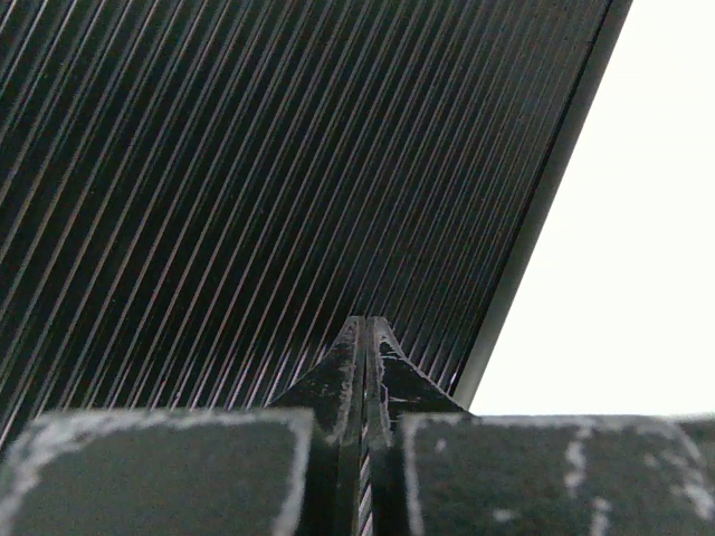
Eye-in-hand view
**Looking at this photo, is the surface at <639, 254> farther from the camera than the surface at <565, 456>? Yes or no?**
Yes.

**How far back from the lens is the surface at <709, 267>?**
Approximately 31.3 cm.

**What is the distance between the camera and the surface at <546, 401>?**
Approximately 27.0 cm.

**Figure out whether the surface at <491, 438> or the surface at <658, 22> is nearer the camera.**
The surface at <491, 438>.

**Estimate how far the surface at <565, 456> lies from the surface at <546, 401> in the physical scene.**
Approximately 26.4 cm.

